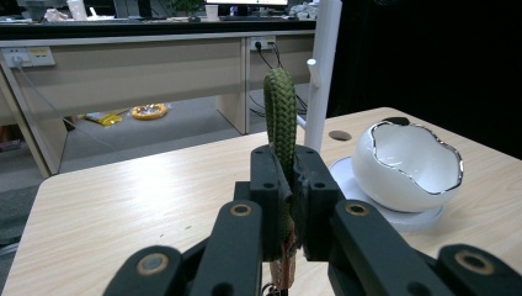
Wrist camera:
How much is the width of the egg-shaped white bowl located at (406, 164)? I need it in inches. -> 5.4
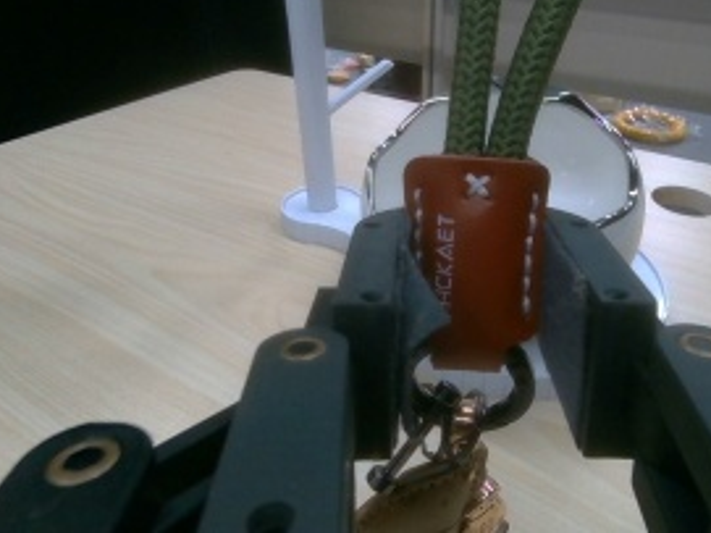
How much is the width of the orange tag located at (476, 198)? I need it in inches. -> 0.7
